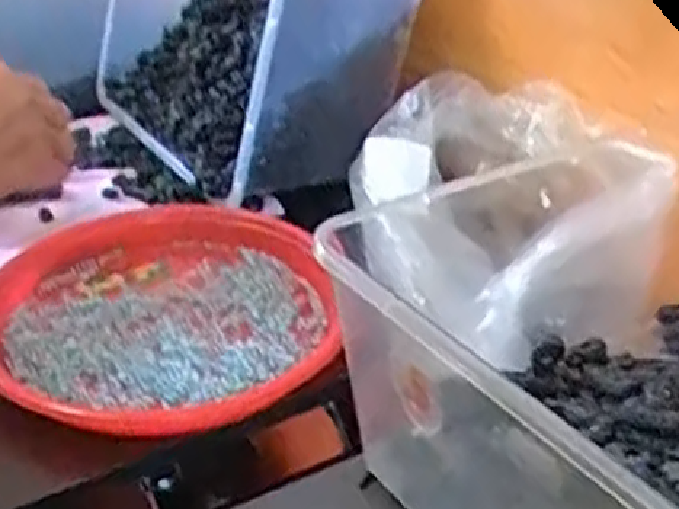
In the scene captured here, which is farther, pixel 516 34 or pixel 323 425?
pixel 516 34

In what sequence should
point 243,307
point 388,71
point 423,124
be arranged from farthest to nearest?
point 388,71, point 423,124, point 243,307

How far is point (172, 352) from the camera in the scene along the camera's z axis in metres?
0.588

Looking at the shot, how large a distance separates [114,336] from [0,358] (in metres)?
0.071

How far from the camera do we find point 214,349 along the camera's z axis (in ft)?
1.942

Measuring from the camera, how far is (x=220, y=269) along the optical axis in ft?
2.251

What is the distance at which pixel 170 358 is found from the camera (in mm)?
582

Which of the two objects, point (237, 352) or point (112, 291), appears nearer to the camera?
point (237, 352)

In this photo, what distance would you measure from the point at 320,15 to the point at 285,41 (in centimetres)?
3.9

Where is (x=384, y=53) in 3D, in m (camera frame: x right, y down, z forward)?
(0.037, -0.165, 0.783)

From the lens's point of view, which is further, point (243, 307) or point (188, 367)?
point (243, 307)

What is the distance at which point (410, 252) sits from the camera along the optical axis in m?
0.600

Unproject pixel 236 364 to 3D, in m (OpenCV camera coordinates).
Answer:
(-0.063, 0.067, 0.578)

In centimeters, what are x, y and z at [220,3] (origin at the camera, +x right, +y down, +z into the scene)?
(-11.3, -23.7, 89.9)

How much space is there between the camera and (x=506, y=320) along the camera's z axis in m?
0.556

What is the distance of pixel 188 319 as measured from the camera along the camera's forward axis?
2.055 ft

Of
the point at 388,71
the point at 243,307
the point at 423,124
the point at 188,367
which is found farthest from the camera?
the point at 388,71

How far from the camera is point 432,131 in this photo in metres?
0.724

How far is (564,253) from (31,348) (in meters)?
0.330

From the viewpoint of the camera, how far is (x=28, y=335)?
1.972ft

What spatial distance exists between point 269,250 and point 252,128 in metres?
0.094

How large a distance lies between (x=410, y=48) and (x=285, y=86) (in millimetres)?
122

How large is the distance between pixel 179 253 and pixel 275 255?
0.076m
